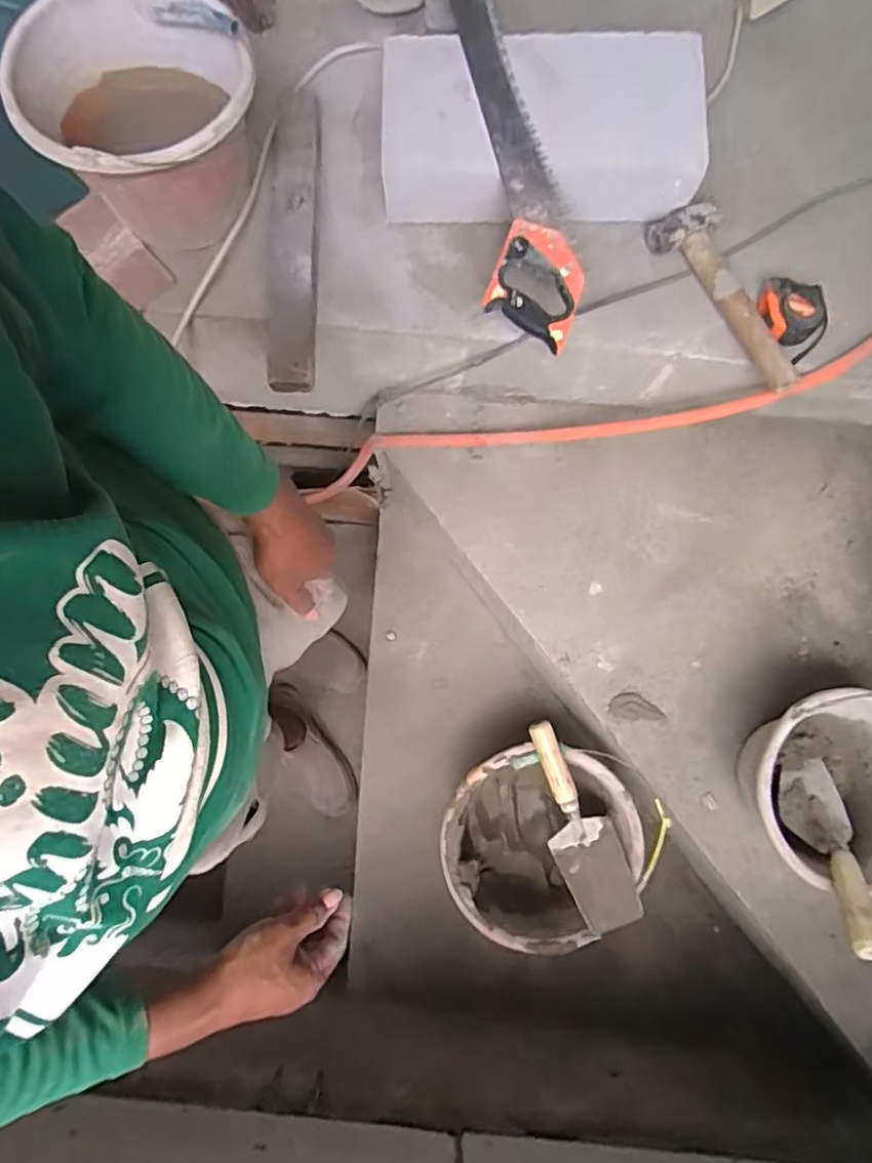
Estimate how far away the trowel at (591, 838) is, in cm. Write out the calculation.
Opposite edges: (530, 727), (625, 926)
Real size parallel to the image plane ≈ 31.6 cm
Size in the image = √((625 − 530)² + (926 − 727)²) = 221 px
Focal length ≈ 650 px
Depth = focal length × real size ÷ size in the image = 650 × 31.6 ÷ 221 = 92.9 cm
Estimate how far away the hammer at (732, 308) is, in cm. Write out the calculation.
Opposite edges: (685, 206), (776, 391)
Real size parallel to the image plane ≈ 28.0 cm
Size in the image = √((776 − 685)² + (391 − 206)²) = 206 px
Depth = focal length × real size ÷ size in the image = 650 × 28.0 ÷ 206 = 88.3 cm
